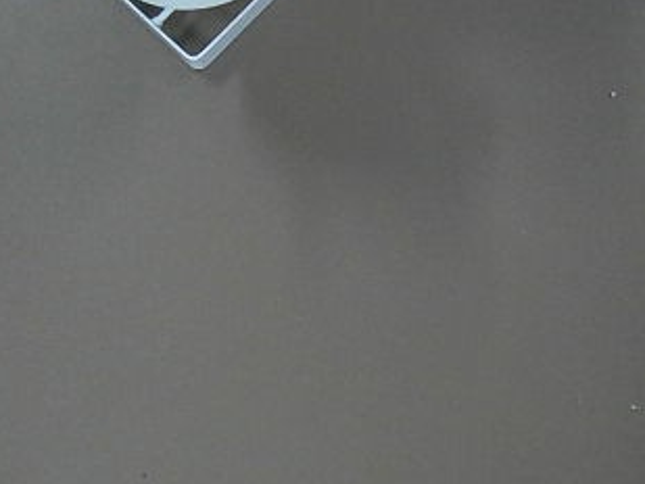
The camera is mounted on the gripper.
- Does the camera see the spot at 178,5 at a greater distance than the spot at 199,339?
(A) No
(B) Yes
- (A)
- So is the spot at 69,334 further from the camera than 30 cm, would you say?
(A) Yes
(B) No
- (A)
- Estimate the camera's range to the spot at 44,61.
(A) 68.6 cm
(B) 104.0 cm
(C) 45.2 cm
- (C)
